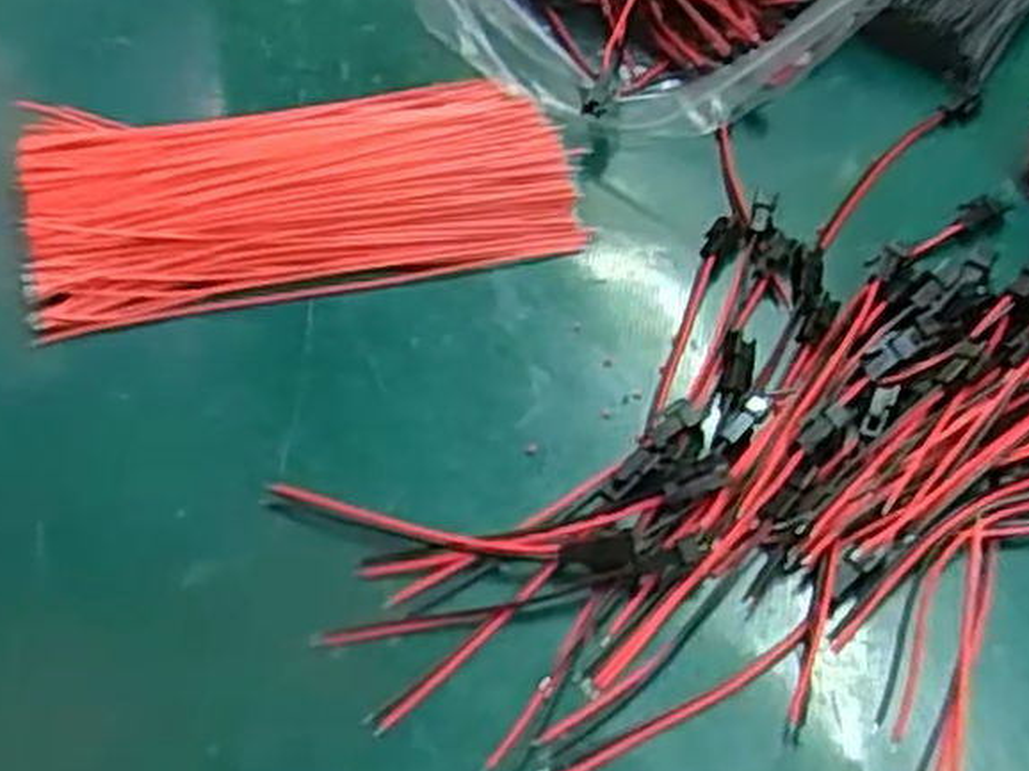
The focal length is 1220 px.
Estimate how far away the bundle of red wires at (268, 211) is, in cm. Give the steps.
Edge pixels: (23, 225), (561, 137)
Physical size ≈ 18.5 cm
Apparent size = √((561 − 23)² + (225 − 137)²) = 545 px
Depth = focal length × physical size / apparent size = 1220 × 18.5 / 545 = 41.4 cm
